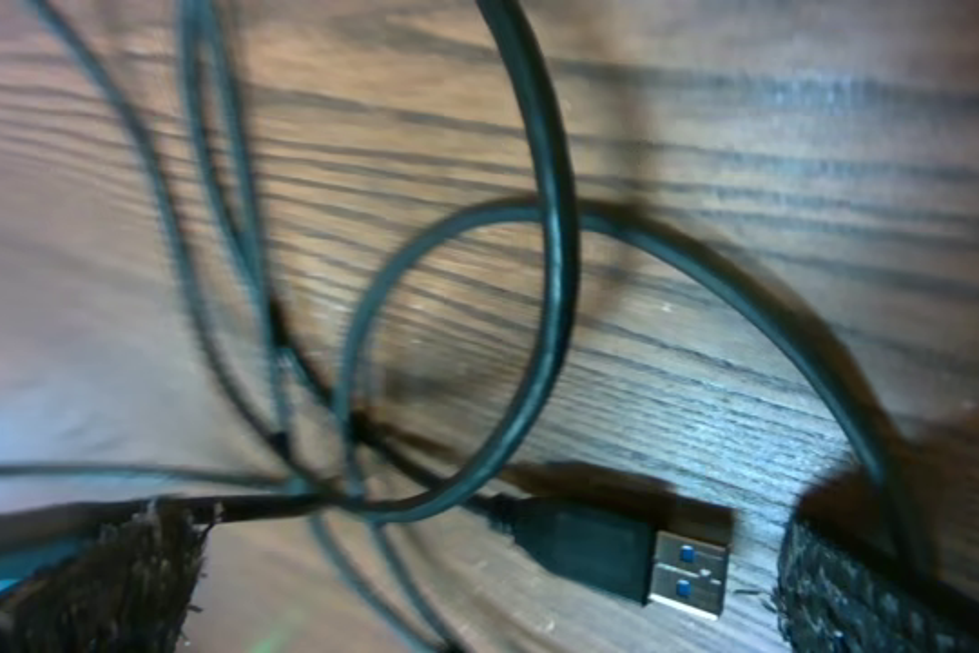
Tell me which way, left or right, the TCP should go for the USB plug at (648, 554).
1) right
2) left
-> 1
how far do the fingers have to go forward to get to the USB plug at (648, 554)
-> 0.010 m
